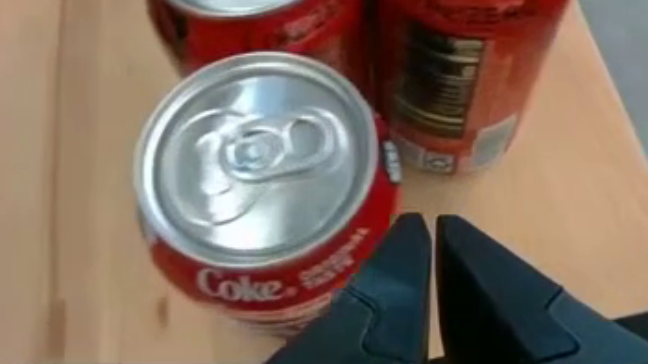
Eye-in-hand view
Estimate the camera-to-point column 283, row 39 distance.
16.0 centimetres

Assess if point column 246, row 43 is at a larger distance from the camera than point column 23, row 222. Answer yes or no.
no

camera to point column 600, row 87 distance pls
27.2 centimetres

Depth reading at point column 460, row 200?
25.4 centimetres

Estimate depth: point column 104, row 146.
45.4 centimetres

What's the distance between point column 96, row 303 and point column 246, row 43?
30.0 centimetres

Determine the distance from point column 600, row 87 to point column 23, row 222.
38.2 centimetres

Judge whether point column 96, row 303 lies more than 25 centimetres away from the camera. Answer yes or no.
yes

